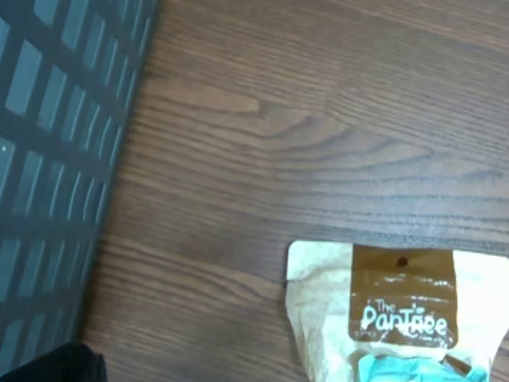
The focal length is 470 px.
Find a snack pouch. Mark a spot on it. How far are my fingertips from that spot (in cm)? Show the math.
Where the fingertips would meet: at (319, 371), depth: about 9.5 cm
Snack pouch: at (400, 312), depth: about 29.6 cm
Ahead = object depth - fingertip depth = 29.6 - 9.5 = 20.1 cm
Right of the fingertips: about 5.0 cm
Down from the fingertips: about 3.3 cm
Straight-line distance = sqrt(ahead^2 + right^2 + down^2) = sqrt(20.1^2 + 5.0^2 + 3.3^2) = 21.0 cm
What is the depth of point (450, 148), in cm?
34.7
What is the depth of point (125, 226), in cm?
32.8
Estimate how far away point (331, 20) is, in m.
0.354
